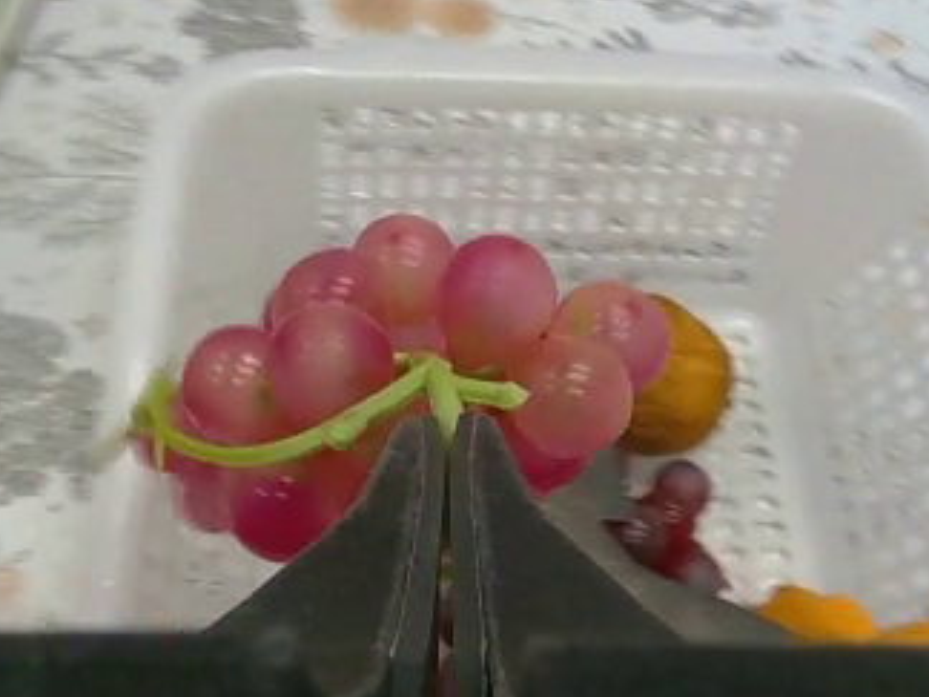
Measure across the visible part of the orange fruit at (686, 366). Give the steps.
True size ≈ 4.8 cm
Endpoints: (670, 454), (696, 316)
Size in pixels = √((696 − 670)² + (454 − 316)²) = 140 px
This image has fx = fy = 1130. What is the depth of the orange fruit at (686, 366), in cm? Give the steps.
Depth = focal length × true size ÷ size in pixels = 1130 × 4.8 ÷ 140 = 38.7 cm
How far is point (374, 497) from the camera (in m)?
0.112
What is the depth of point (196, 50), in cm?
49.5
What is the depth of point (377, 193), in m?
0.382
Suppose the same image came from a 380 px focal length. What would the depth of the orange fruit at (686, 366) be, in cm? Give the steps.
Depth = focal length × true size ÷ size in pixels = 380 × 4.8 ÷ 140 = 13.0 cm
